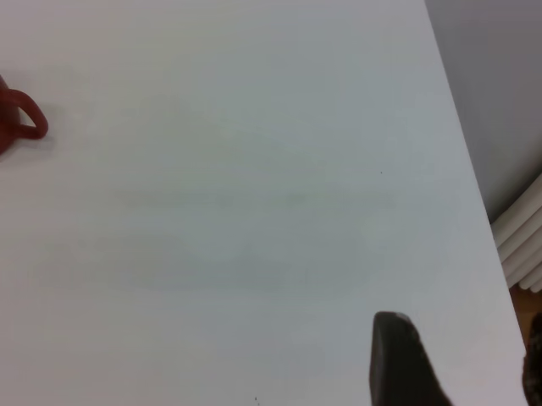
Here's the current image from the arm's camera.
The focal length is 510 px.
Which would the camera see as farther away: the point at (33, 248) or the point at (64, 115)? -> point at (64, 115)
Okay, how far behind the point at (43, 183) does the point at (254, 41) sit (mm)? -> 134
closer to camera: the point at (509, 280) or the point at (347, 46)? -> point at (347, 46)
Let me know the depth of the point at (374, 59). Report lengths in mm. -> 656
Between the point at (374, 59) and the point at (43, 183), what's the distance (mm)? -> 419
